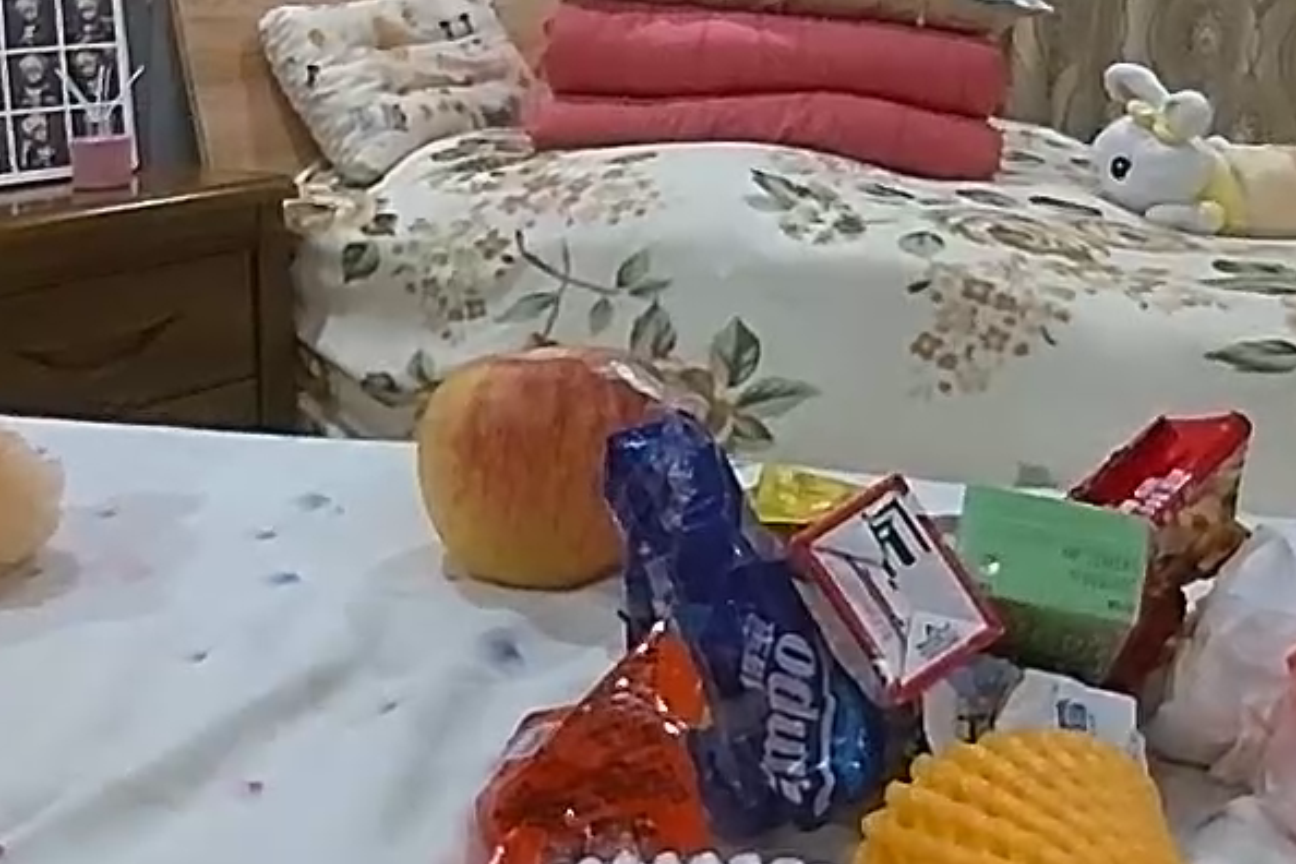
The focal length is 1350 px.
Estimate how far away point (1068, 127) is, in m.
2.109
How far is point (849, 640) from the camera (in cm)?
31.0
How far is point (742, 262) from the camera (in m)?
1.237
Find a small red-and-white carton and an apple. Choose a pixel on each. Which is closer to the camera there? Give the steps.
Small red-and-white carton: at (902, 596), depth ≈ 30.9 cm
Apple: at (520, 470), depth ≈ 42.3 cm
Compare the depths: 30.9 < 42.3
Answer: small red-and-white carton
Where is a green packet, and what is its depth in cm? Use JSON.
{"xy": [1054, 555], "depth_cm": 32.2}
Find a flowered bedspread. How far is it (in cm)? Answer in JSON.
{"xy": [201, 793], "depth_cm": 32.2}
